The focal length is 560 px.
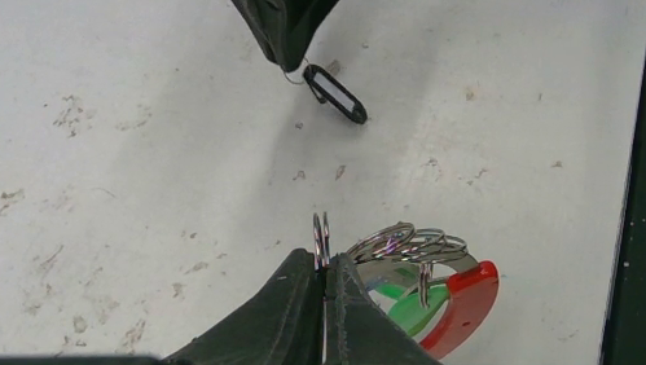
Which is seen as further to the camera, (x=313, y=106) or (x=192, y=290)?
(x=313, y=106)

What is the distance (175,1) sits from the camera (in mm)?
436

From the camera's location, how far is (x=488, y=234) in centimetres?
29.9

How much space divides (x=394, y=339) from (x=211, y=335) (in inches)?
1.15

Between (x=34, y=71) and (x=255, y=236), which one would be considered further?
(x=34, y=71)

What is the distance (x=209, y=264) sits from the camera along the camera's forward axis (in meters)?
0.31

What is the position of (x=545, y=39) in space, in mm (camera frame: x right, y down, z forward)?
(148, -95, 368)

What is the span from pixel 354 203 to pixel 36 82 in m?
0.25

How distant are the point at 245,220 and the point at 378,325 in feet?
0.78

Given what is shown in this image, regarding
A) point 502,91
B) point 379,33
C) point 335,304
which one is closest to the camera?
point 335,304

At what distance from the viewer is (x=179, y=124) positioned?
0.37m

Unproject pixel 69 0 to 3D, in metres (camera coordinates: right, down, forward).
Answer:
(-0.201, -0.144, 0.454)

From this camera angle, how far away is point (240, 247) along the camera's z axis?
31.6 cm

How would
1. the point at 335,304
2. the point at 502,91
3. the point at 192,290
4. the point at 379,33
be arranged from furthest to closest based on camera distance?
the point at 379,33, the point at 502,91, the point at 192,290, the point at 335,304

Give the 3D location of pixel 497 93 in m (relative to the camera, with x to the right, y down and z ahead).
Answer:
(0.110, -0.055, 0.349)

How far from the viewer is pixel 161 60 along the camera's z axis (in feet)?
1.32

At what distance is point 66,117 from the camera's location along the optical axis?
38.7 centimetres

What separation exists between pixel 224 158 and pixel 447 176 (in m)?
0.14

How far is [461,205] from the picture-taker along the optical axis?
31.1 centimetres

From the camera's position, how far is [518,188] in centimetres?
31.2

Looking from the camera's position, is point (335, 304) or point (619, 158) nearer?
point (335, 304)

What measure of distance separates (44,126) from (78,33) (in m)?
0.09

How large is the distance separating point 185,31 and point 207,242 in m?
0.18
